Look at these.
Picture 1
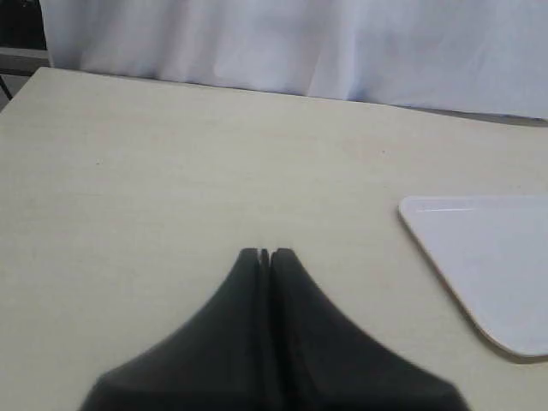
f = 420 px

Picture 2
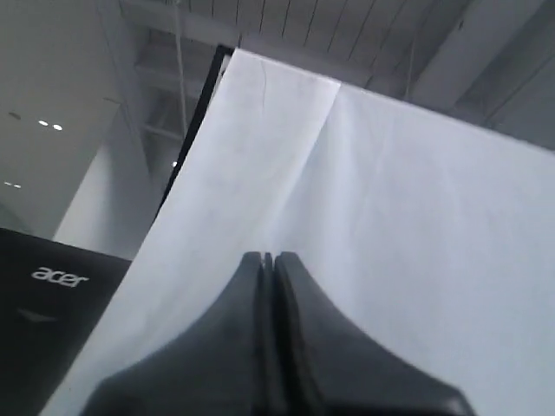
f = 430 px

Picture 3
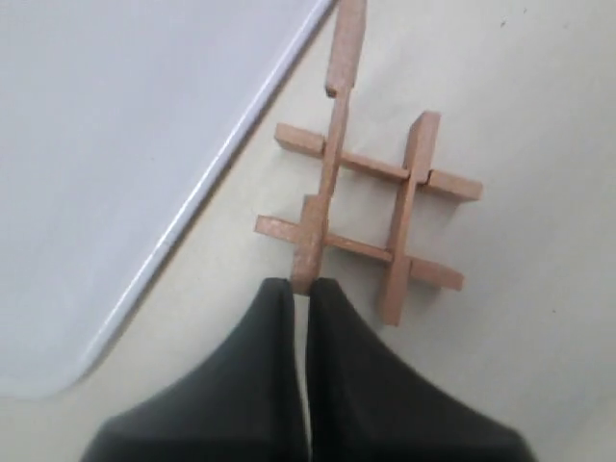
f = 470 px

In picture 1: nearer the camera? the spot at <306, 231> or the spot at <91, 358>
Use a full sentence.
Out of the spot at <306, 231> and the spot at <91, 358>, closest to the camera is the spot at <91, 358>.
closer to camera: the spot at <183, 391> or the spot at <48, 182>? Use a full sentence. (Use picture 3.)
In the comparison between the spot at <183, 391> and the spot at <48, 182>, the closer to the camera is the spot at <183, 391>.
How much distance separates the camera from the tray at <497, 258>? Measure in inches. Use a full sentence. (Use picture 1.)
The camera depth at the tray at <497, 258> is 16.9 in.
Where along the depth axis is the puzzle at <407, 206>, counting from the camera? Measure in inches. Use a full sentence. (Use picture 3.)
Along the camera's viewing axis, the puzzle at <407, 206> is 6.6 in out.
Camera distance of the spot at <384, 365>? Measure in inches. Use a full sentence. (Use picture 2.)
The spot at <384, 365> has a depth from the camera of 2.5 in.
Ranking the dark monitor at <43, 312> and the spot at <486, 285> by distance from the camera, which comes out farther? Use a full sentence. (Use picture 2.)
Between the spot at <486, 285> and the dark monitor at <43, 312>, the one that lies farther from the camera is the dark monitor at <43, 312>.
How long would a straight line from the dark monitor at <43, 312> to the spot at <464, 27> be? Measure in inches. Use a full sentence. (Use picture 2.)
A straight line from the dark monitor at <43, 312> to the spot at <464, 27> would be 113.9 in long.
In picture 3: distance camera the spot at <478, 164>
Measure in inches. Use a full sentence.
The spot at <478, 164> is at a depth of 7.3 in.
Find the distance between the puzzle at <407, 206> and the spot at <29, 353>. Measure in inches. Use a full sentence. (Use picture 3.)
The 3D distance between the puzzle at <407, 206> and the spot at <29, 353> comes to 6.3 in.
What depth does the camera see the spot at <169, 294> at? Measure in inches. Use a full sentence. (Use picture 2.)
Relative to the camera, the spot at <169, 294> sits at a depth of 24.8 in.
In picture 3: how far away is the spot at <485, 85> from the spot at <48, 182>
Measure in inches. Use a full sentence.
Taking depth into account, the spot at <48, 182> and the spot at <485, 85> are 7.0 in apart.
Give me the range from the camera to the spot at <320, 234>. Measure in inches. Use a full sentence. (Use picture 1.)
The spot at <320, 234> lies at roughly 16.3 in from the camera.
